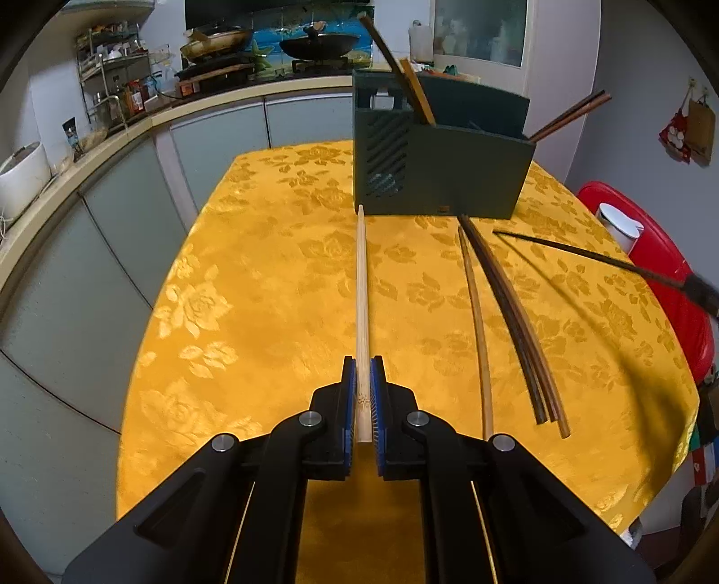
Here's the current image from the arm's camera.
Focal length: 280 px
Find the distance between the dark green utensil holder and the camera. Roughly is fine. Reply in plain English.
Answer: The depth is 11 inches.
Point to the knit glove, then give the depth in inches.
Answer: I don't see a knit glove.
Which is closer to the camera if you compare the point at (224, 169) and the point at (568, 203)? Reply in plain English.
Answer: It looks like the point at (568, 203) is nearer.
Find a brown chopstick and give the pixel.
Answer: (477, 328)
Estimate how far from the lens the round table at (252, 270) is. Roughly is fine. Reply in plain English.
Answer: Looks like 10 inches.
